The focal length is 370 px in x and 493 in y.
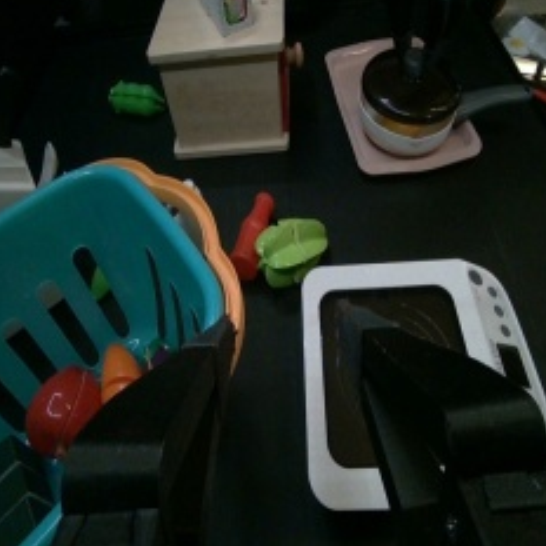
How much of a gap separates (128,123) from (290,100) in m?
0.216

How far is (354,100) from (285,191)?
144mm

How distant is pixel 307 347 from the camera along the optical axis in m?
0.276

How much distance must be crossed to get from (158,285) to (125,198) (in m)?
0.058

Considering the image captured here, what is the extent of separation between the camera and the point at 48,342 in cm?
28.4

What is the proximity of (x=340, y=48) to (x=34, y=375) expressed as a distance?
47.9 centimetres

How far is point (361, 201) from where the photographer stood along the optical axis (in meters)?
0.390

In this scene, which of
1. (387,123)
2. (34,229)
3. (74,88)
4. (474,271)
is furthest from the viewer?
(74,88)

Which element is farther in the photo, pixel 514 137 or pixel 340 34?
pixel 340 34

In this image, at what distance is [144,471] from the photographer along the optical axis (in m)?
0.070

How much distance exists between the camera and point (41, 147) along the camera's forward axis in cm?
48.5

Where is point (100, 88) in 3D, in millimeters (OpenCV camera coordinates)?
(-252, -202, 534)

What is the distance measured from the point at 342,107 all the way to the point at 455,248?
0.640 ft

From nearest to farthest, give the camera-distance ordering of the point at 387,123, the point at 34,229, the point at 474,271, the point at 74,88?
the point at 34,229 < the point at 474,271 < the point at 387,123 < the point at 74,88

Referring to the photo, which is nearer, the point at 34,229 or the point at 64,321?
the point at 34,229

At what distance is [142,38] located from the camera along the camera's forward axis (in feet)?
1.933

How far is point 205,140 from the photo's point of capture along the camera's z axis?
436 mm

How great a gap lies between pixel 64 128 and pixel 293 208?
0.335 metres

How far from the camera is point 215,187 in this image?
1.377 feet

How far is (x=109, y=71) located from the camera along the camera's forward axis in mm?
553

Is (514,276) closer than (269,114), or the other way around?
(514,276)

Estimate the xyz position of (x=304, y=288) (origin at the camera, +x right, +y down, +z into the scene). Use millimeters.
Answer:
(26, 9, 301)

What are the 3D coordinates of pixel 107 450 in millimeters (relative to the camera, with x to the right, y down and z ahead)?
(-32, 26, 71)
